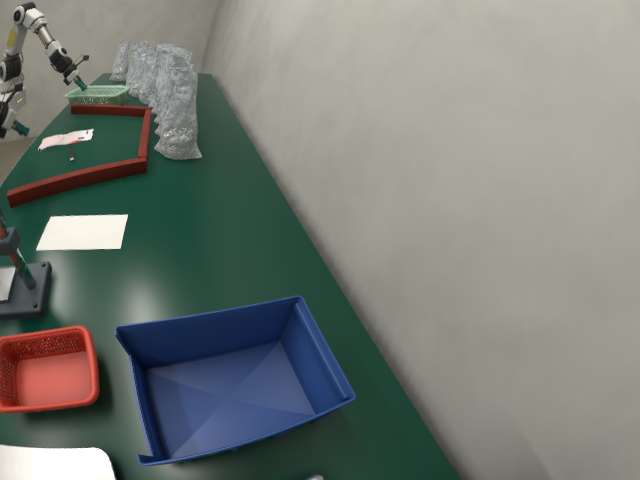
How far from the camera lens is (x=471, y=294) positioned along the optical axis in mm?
324

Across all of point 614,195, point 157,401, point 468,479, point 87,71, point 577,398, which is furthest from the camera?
point 87,71

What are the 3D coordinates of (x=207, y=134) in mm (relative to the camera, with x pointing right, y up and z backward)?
(-415, 389, -883)

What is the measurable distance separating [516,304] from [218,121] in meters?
1.15

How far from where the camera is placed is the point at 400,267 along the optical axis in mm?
435

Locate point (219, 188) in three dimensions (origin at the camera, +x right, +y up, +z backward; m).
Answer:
(-0.264, 0.135, -0.665)

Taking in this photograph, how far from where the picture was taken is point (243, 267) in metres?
0.51

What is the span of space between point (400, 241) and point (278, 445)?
364mm

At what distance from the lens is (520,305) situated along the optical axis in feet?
0.86

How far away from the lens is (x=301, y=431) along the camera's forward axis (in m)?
0.31

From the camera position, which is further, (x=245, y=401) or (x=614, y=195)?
(x=245, y=401)

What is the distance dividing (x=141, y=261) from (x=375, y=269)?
439 mm

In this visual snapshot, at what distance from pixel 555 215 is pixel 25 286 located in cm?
77.6

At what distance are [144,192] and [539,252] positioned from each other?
767mm

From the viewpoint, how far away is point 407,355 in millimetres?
429

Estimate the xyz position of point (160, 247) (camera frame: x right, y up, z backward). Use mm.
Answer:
(-313, -15, -465)

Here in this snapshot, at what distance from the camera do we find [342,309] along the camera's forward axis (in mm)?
509

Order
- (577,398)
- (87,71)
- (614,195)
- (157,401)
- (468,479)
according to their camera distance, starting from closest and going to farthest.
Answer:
(614,195) → (577,398) → (157,401) → (468,479) → (87,71)

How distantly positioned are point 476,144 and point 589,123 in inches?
6.16

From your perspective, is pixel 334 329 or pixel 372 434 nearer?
pixel 372 434

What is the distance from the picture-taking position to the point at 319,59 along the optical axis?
22.25 inches

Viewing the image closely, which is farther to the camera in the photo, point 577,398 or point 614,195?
point 577,398

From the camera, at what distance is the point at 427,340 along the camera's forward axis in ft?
1.28
